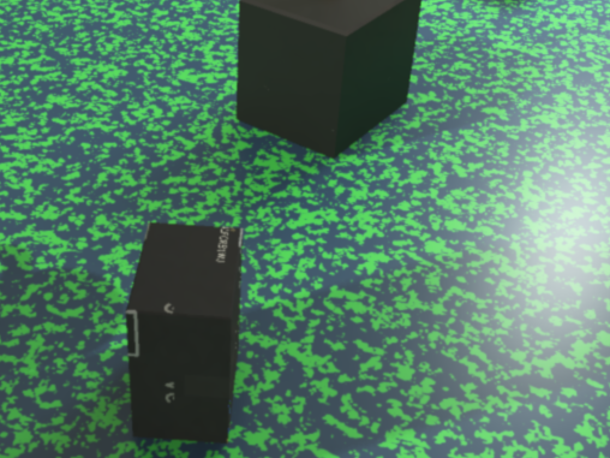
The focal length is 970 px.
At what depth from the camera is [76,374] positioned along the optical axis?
0.453 metres

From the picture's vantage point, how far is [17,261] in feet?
1.695

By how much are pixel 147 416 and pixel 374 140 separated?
0.289 m

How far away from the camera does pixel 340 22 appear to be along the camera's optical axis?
1.895 ft

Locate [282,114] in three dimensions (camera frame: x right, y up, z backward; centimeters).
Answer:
(-1.4, 7.3, -62.4)

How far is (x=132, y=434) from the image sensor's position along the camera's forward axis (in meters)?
0.423

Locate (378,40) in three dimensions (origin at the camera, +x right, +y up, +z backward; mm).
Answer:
(46, 117, -606)

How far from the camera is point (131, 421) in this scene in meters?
0.432

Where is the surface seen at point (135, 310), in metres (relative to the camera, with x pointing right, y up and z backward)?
(-0.067, -0.032, -0.381)

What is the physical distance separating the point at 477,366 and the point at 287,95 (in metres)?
0.225

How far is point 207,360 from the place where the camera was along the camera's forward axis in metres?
0.395

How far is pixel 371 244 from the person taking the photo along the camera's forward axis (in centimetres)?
55.0

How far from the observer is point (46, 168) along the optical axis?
590 millimetres

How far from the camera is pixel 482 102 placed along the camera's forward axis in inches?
27.26
